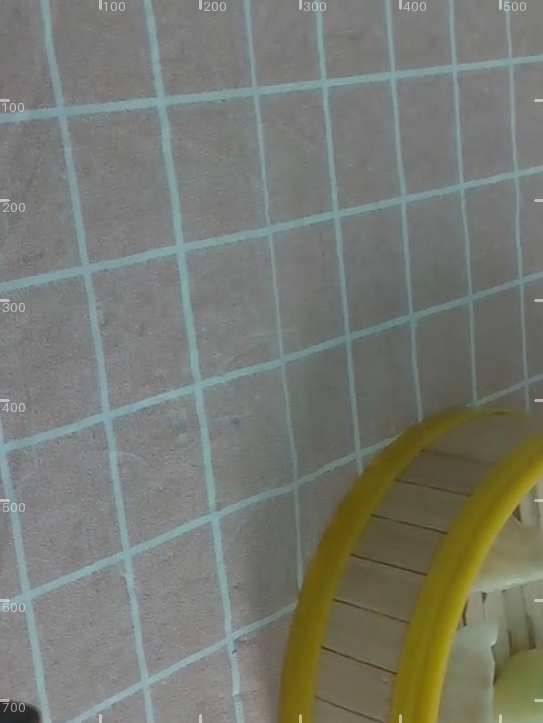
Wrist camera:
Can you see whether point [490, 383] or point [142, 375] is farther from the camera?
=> point [490, 383]
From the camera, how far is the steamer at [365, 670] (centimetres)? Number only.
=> 42.8
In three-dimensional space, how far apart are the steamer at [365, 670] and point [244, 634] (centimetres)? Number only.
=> 4.7
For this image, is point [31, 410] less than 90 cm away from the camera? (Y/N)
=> Y.
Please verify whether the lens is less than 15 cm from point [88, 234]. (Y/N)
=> N.
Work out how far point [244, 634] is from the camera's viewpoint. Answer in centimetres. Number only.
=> 43.9
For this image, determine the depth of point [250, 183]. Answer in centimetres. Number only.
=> 41.5
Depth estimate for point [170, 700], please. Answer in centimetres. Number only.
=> 41.6
